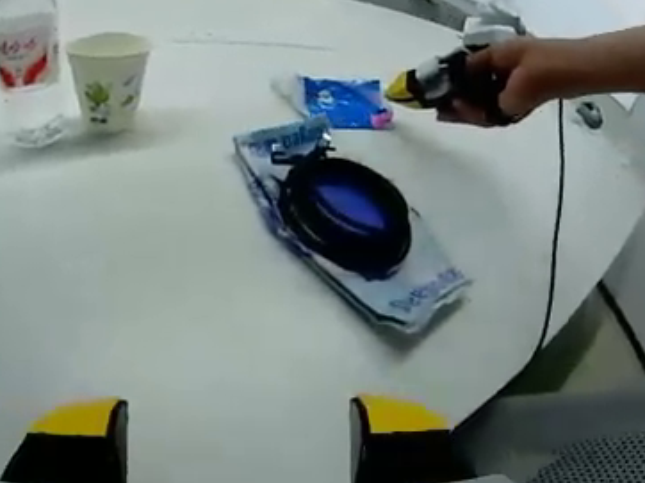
What's the range from the camera to the point at (47, 428)? A rough figure will do. 7 cm
What's the distance from my viewpoint to the point at (449, 237)? A rough figure will do. 35 cm
Out of the round white table seen at (13, 293) and the small blue packet seen at (342, 100), which one is the farther away? The small blue packet
Please report the distance between the lens and the paper cup seen at (107, 81). A rough figure will do. 25 cm
Give me the depth of the point at (29, 278). A rough figure will do. 18 cm
